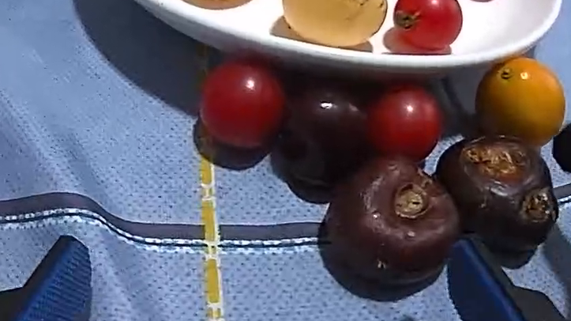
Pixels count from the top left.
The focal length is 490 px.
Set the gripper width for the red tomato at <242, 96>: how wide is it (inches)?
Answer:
Just about 1.1 inches.
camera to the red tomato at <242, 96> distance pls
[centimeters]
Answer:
Somewhere near 15.6 centimeters.
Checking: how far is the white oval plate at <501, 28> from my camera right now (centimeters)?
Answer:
21.6 centimeters or so.
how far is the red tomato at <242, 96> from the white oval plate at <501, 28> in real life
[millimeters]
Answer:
approx 140 millimeters
